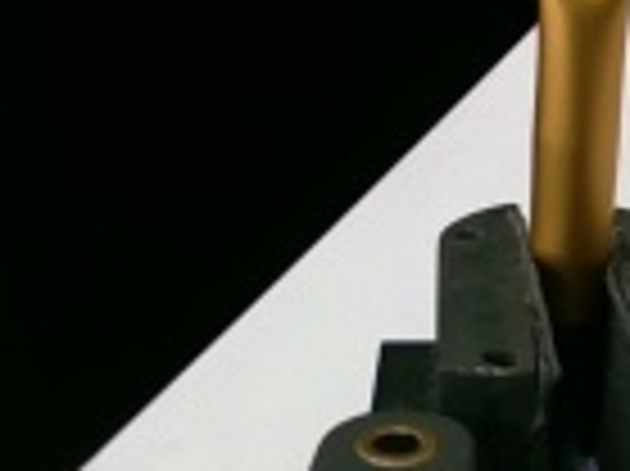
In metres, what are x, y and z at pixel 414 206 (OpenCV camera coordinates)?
(0.051, -0.015, 0.492)

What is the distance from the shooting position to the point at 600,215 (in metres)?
0.09

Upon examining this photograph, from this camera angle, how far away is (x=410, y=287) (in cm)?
43.3

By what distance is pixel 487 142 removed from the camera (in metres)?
0.50

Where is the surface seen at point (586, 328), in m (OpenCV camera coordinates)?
(0.027, 0.009, 0.093)

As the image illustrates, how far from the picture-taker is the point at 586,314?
9.3cm

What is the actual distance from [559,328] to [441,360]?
0.071 ft

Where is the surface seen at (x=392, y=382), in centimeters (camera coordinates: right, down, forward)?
(0.7, 1.3, 8.7)

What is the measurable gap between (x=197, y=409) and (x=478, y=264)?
38.7 centimetres

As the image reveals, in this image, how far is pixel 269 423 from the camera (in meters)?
0.42

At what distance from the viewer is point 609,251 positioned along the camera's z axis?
93 mm

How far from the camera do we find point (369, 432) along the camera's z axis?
71 mm

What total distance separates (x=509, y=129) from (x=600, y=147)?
0.42 metres

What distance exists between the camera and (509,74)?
1.793ft

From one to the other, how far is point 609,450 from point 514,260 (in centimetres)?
2.0

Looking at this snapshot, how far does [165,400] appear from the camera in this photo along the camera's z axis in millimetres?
494

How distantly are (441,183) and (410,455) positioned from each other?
432 millimetres
